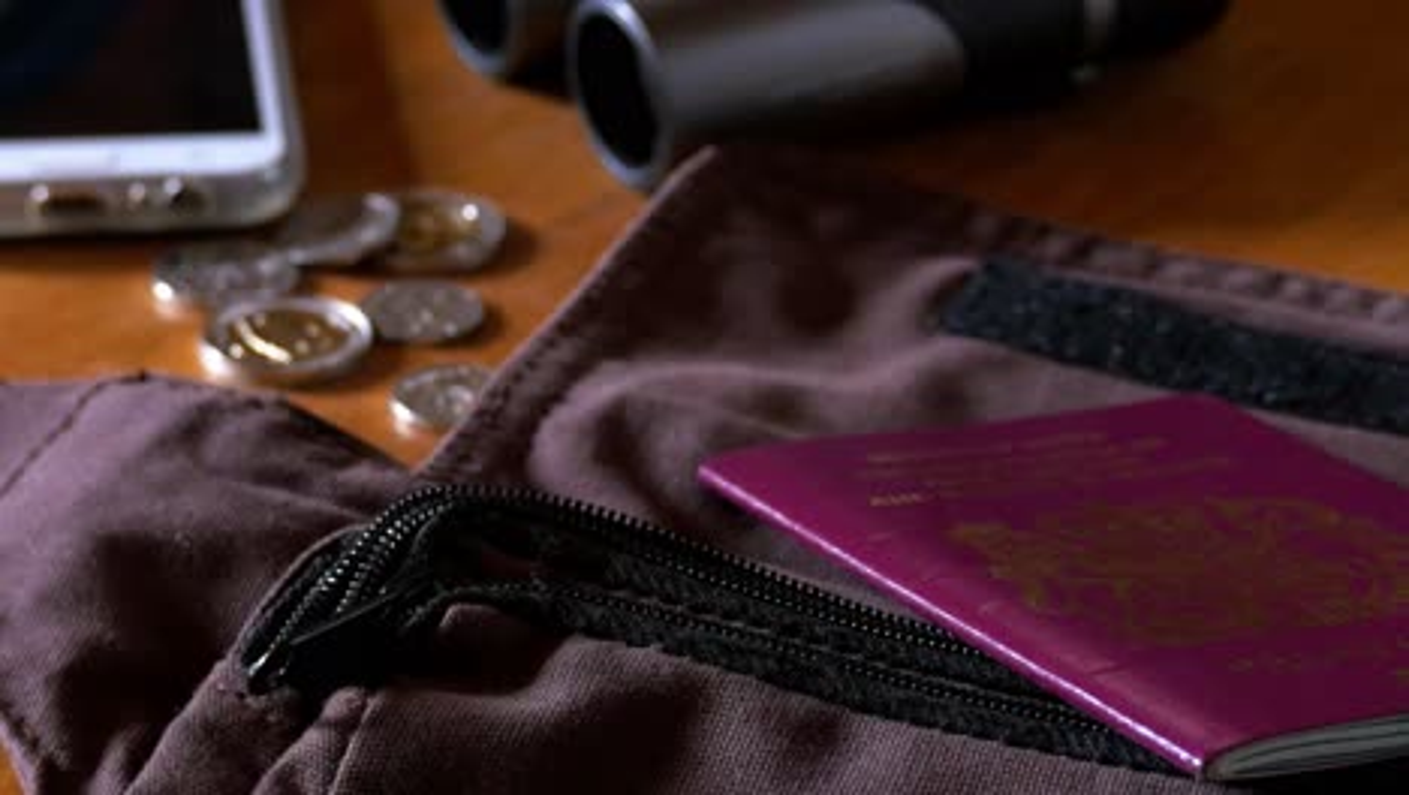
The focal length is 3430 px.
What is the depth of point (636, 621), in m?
0.485
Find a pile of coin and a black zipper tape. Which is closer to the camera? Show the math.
Pile of coin: at (341, 326), depth ≈ 58.6 cm
Black zipper tape: at (639, 606), depth ≈ 48.8 cm
Comparison: 48.8 < 58.6
Answer: black zipper tape
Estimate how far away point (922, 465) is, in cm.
52.1
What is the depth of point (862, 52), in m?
0.642
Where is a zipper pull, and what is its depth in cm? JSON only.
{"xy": [341, 642], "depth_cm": 47.1}
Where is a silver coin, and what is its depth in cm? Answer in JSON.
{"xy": [287, 341], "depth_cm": 57.9}
